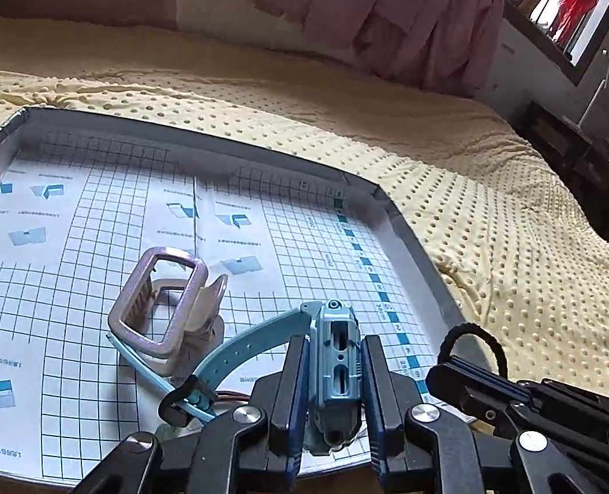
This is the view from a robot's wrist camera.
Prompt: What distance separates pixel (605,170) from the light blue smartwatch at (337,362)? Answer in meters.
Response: 1.910

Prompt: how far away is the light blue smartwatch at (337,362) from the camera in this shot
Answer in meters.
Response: 0.109

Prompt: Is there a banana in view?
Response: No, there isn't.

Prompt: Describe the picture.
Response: Black gripper jaws hold a light blue watch-like item with a strap over a grid-lined tray or box lid, with a pinkish-purple frame beside it, on a bumpy textured cloth.

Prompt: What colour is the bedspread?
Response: Pale yellow

